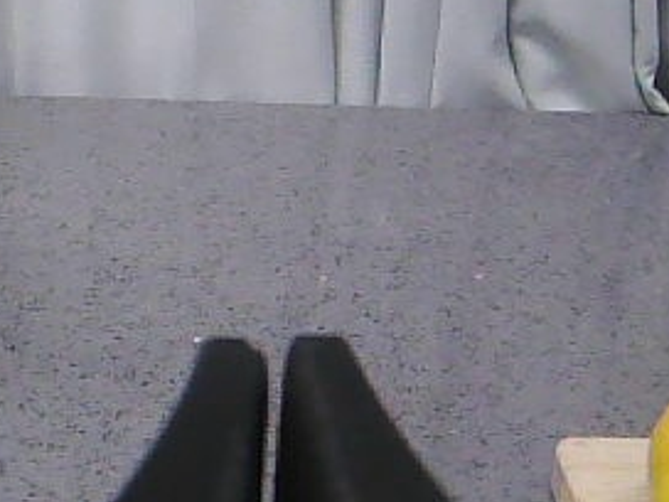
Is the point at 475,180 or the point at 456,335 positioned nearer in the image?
the point at 456,335

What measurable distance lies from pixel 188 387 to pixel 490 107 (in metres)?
0.654

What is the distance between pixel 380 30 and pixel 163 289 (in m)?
0.254

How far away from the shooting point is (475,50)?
71.7 cm

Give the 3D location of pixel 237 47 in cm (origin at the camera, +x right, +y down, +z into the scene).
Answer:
(-5.8, -12.0, 71.4)

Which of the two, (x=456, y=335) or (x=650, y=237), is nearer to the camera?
(x=456, y=335)

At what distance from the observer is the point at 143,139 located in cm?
67.5

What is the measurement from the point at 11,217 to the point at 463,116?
281 millimetres

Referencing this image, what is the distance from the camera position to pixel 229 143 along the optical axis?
0.675 metres

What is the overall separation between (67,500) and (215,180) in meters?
0.245

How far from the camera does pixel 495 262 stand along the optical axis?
58.2 centimetres

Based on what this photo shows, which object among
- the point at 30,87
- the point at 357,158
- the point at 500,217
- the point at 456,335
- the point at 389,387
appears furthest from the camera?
the point at 30,87

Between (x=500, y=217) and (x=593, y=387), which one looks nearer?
(x=593, y=387)

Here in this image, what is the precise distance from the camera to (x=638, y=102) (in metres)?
0.744

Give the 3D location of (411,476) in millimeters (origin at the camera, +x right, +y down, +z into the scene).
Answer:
(5, 16, 91)

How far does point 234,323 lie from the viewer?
52.2 cm

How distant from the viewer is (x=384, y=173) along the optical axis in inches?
25.73

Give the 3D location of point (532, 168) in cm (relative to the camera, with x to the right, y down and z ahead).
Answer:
(10.8, -4.5, 67.0)

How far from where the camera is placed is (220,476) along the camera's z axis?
0.089 metres

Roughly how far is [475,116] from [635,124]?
95mm

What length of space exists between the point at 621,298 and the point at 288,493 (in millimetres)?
478

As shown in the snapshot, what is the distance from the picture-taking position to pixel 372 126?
70.6cm

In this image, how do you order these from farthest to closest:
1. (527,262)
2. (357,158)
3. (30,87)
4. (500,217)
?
(30,87)
(357,158)
(500,217)
(527,262)
